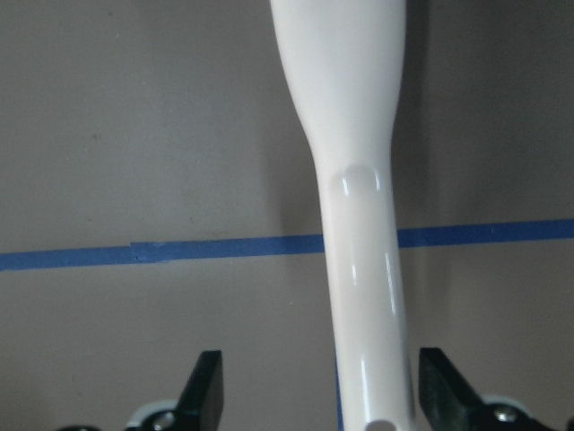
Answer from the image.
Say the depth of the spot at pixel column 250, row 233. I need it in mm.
200mm, roughly.
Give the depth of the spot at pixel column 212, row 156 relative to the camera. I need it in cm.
18.6cm.
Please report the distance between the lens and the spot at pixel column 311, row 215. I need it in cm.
Around 19.5cm.
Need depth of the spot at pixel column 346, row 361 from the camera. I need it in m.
Its depth is about 0.130m.
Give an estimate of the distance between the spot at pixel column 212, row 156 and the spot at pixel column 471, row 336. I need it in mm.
Estimated: 161mm.
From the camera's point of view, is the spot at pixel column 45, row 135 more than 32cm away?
no
